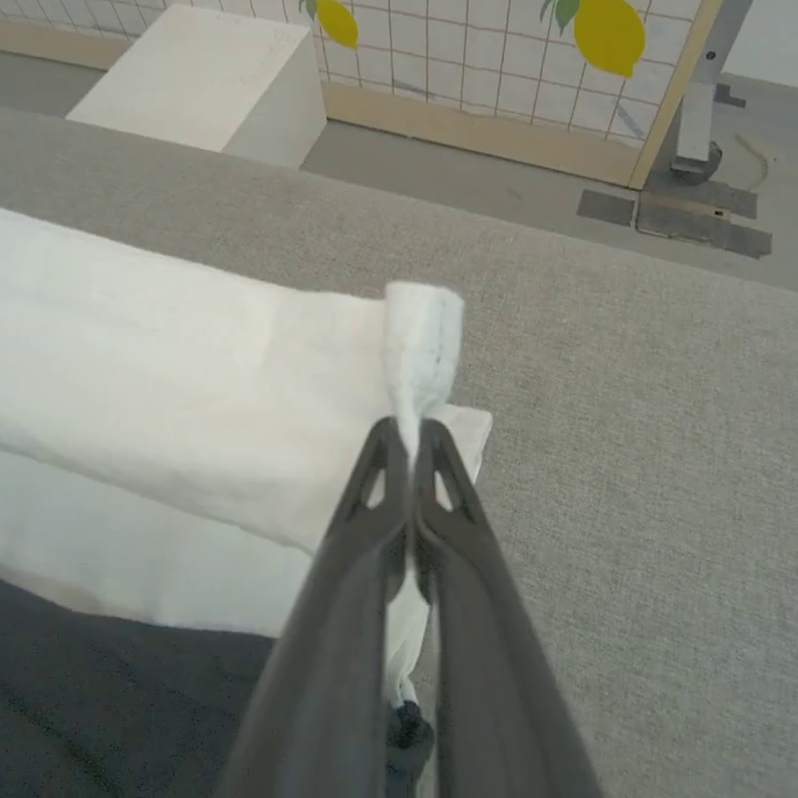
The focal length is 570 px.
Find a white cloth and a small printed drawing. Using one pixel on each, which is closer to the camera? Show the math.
White cloth: at (70, 404), depth: about 12.9 cm
Small printed drawing: at (607, 23), depth: about 62.7 cm
Comparison: 12.9 < 62.7
Closer to the camera: white cloth
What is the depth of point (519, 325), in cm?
26.6
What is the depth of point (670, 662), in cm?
19.0
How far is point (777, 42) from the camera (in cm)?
73.7
